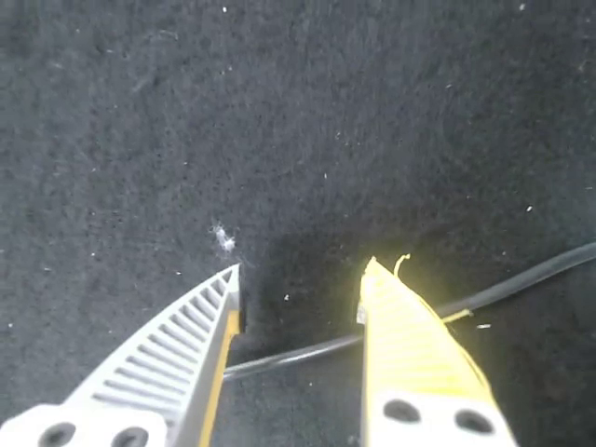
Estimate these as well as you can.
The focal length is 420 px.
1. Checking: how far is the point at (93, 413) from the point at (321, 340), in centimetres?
7.9 cm
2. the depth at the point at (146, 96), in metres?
0.132 m
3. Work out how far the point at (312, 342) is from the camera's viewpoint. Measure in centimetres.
13.7 cm
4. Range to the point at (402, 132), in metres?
0.133 m
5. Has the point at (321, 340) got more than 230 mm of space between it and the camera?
no
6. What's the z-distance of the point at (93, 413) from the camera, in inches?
2.8 in
